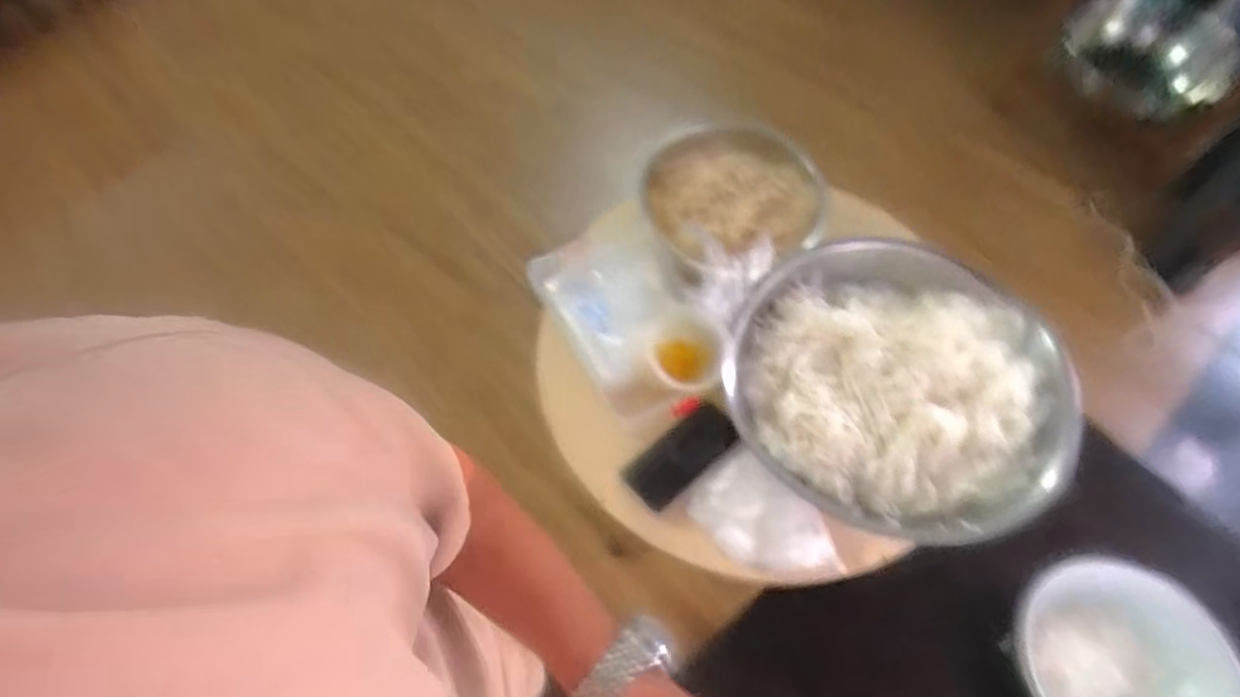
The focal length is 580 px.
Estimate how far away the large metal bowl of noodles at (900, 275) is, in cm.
61.8
